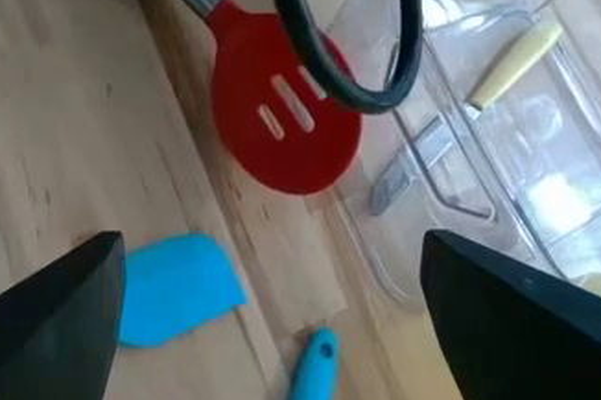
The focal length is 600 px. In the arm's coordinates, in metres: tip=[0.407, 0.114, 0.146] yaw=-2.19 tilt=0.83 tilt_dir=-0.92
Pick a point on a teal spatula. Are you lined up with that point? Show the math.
Teal spatula: at (179, 288)
Where the gripper would land, going straight down: (137, 342)
Gap right in the image ~ 0.017 m
Gap up in the image ~ 0.023 m
Image right, in the arm's axes = (cos(yaw), sin(yaw)) = (cos(-2.19), sin(-2.19)) = (-0.580, -0.814)
Image up, in the arm's axes = (-sin(yaw), cos(yaw)) = (0.814, -0.580)
Move = gap right * image right + gap up * image up = 0.017 * (-0.580, -0.814) + 0.023 * (0.814, -0.580) = (0.009, -0.027) m
New position = tip + move = (0.407, 0.114) + (0.009, -0.027) = (0.416, 0.087) m
Distance to move = sqrt(0.009**2 + (-0.027)**2) = 0.028 m
Lined up (within 0.02 m)? 0.028 >= 0.02, so no
